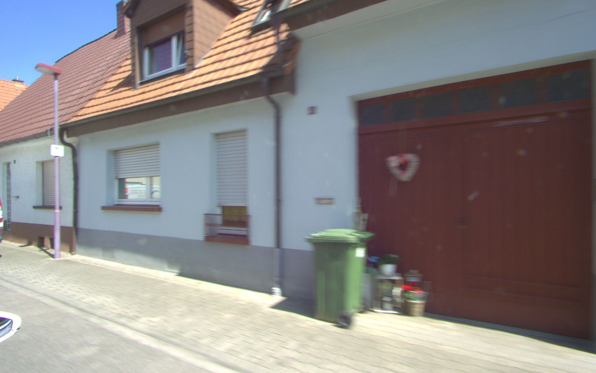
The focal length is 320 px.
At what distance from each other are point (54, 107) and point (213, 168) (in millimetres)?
7934

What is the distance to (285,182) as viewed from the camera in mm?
4941

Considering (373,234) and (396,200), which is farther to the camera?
(396,200)

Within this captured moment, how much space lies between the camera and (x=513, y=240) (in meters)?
3.57

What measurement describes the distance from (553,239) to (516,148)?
1.03 meters

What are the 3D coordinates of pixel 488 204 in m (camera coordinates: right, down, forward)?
(2.25, 0.20, 3.71)

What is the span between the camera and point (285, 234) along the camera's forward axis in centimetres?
488

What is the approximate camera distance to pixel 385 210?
4.37 meters

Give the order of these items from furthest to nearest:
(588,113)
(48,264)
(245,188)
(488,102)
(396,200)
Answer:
(48,264) > (245,188) > (396,200) > (488,102) > (588,113)

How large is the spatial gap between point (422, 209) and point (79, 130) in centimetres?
813

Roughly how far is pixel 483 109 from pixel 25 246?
1200 centimetres

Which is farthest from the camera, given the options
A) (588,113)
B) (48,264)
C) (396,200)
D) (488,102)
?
(48,264)

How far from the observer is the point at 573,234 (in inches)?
129

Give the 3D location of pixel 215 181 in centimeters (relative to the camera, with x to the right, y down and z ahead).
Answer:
(-152, -8, 588)

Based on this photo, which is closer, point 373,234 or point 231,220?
point 373,234

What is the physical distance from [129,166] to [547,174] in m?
7.86

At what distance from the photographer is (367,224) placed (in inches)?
177

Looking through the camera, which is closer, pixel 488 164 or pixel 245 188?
pixel 488 164

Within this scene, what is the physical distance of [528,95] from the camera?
353cm

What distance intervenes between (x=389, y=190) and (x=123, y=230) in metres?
6.03

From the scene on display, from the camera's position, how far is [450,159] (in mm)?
3953

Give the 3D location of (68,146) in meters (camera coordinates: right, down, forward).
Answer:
(-6.26, -1.04, 8.74)

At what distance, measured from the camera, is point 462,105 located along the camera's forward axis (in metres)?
3.88
